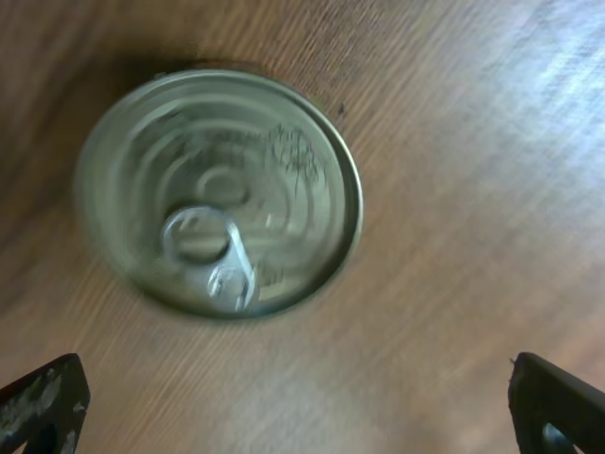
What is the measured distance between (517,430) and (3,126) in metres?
0.17

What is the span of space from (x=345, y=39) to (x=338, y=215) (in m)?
0.05

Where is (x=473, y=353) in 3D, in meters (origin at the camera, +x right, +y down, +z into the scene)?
(0.080, 0.059, 0.190)

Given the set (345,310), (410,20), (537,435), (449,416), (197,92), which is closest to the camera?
(537,435)

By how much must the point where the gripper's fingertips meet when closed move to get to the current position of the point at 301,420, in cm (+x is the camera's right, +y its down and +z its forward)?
(0.0, 6.3, 11.0)

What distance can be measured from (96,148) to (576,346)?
0.22 metres

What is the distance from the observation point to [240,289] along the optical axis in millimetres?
125

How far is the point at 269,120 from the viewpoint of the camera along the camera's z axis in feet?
0.34

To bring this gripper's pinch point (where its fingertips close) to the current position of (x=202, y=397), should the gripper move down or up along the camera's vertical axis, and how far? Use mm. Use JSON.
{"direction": "down", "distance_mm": 46}

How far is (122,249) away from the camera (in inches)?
4.61

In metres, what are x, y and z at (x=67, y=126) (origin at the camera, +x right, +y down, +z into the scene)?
(-0.076, -0.032, 0.130)

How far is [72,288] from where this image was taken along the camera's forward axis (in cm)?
15.9

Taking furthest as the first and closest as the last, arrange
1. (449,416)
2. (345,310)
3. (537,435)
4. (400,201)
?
(449,416), (345,310), (400,201), (537,435)

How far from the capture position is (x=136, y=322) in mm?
170

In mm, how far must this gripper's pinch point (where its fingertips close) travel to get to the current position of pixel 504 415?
45

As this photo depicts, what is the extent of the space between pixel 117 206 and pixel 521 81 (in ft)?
0.43

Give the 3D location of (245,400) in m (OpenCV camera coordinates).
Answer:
(-0.028, 0.083, 0.196)

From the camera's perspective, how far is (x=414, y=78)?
0.427 ft

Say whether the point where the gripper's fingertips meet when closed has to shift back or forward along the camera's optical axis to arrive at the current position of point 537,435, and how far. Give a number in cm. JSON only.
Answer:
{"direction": "back", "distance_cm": 1.7}

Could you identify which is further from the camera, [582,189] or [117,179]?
[582,189]

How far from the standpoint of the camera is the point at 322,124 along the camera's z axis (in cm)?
10.4

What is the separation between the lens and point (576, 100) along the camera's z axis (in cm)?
13.7

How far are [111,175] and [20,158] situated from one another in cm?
5.2

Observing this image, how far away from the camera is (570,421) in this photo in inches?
2.68

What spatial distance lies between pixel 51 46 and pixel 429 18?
0.11 m

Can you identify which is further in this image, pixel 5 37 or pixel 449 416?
pixel 449 416

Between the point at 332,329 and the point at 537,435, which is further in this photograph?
the point at 332,329
